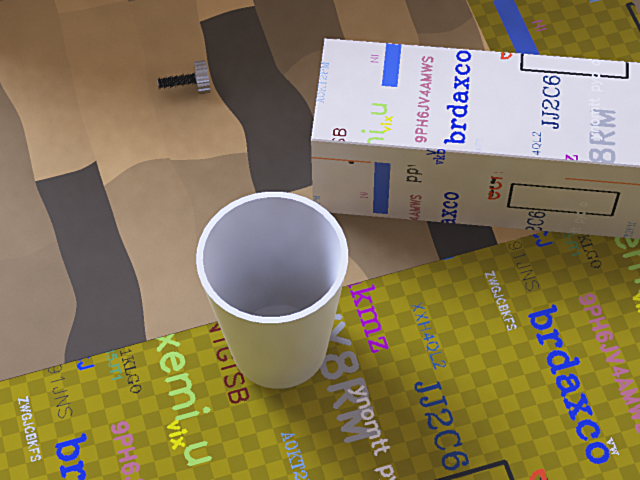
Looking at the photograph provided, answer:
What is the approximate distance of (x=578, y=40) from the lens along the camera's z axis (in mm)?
881

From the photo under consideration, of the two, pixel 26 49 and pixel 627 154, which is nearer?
pixel 627 154

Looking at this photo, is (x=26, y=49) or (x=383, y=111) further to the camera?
(x=26, y=49)

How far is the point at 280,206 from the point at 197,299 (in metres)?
0.099

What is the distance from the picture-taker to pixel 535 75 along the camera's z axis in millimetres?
780

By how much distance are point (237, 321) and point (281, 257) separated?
0.074m

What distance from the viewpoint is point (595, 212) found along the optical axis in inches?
31.13

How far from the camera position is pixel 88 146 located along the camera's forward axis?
0.845 meters

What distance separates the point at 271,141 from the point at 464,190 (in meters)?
0.124

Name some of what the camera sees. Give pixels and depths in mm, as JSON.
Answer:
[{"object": "cup", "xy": [274, 278], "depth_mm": 768}]

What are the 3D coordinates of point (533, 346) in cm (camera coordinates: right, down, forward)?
(11.2, 5.6, 77.8)

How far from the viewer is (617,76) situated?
779 millimetres

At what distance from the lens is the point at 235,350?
73.7 cm

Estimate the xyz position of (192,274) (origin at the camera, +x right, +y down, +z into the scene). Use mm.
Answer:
(-69, 19, 802)

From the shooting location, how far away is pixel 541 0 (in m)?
0.897

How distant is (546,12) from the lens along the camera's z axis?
89.2 cm

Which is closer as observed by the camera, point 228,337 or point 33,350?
point 228,337

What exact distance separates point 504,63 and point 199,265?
0.207 m
